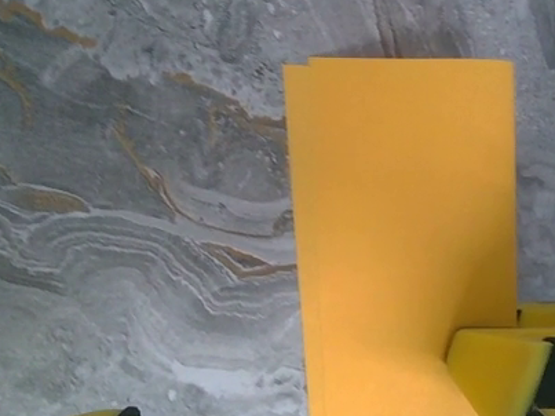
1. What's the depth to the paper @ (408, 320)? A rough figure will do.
18 centimeters
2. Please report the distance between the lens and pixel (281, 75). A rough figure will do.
16 centimeters
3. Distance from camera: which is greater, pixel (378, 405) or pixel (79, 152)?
pixel (378, 405)
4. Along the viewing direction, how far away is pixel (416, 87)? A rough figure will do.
18 centimeters
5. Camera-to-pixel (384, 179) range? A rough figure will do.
18 centimeters
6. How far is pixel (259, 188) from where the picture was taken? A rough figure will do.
15 centimeters
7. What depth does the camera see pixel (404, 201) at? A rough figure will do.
18 centimeters
